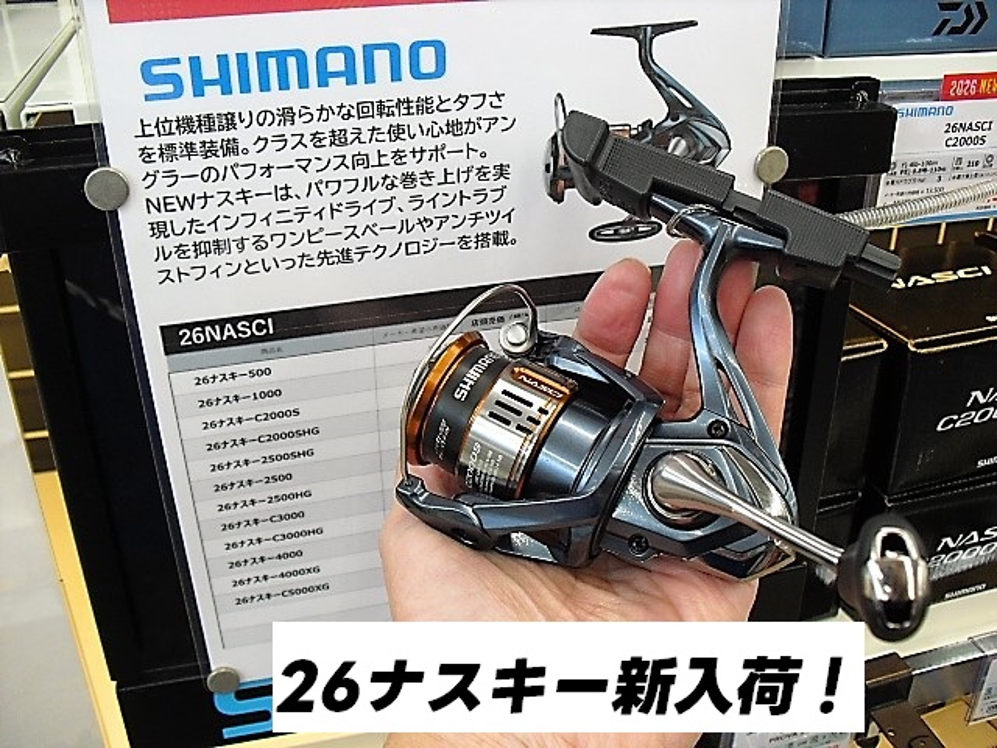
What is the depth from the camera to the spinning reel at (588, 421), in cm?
27.2
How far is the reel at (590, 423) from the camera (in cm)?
27.2
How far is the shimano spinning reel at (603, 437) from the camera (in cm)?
27.2
